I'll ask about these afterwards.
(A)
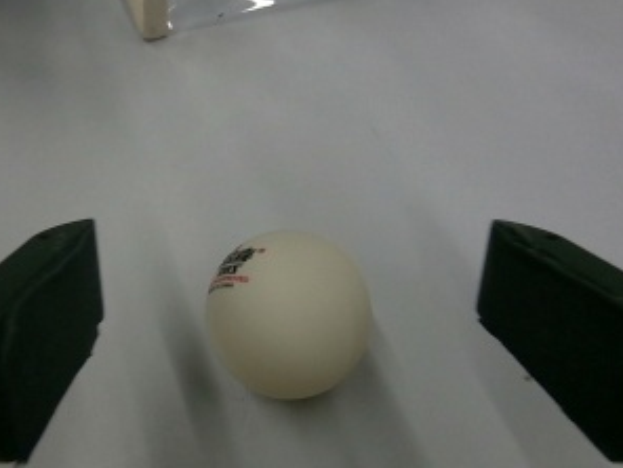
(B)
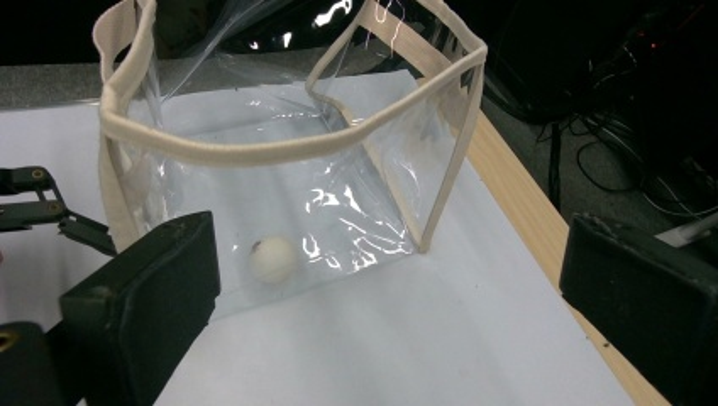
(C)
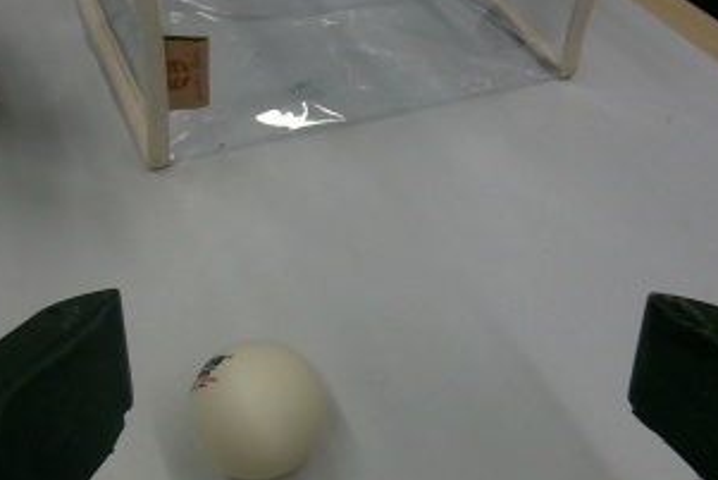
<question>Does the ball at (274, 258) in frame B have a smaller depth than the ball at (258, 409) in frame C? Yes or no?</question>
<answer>no</answer>
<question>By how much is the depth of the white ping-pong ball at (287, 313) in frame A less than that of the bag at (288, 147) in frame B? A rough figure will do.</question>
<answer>4 centimeters</answer>
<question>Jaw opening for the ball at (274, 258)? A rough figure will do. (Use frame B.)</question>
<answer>around 4 centimeters</answer>
